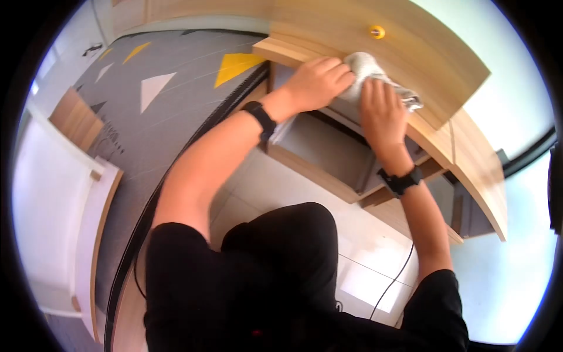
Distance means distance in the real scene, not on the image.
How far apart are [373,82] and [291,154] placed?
1.497 ft

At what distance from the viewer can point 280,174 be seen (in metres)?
0.68

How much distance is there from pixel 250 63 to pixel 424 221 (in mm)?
462

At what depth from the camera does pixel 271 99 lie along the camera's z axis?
0.25 meters

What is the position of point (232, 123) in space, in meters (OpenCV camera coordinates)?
(-0.075, -0.089, 0.228)

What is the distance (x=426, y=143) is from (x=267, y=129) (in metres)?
0.28

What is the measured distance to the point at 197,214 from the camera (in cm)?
18.6

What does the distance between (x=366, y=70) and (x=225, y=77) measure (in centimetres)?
27.6

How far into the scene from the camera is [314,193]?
0.69 metres

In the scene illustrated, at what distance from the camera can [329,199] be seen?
0.70 meters

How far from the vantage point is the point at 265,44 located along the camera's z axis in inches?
10.43

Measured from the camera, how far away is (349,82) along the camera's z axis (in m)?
0.23

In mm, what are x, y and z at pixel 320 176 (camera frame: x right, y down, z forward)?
(122, -47, 659)

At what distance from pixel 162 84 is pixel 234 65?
0.612 ft

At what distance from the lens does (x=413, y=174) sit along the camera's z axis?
23.6cm

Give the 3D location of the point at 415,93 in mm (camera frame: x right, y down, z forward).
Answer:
(217, -162, 216)

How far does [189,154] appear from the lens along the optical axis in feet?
0.67
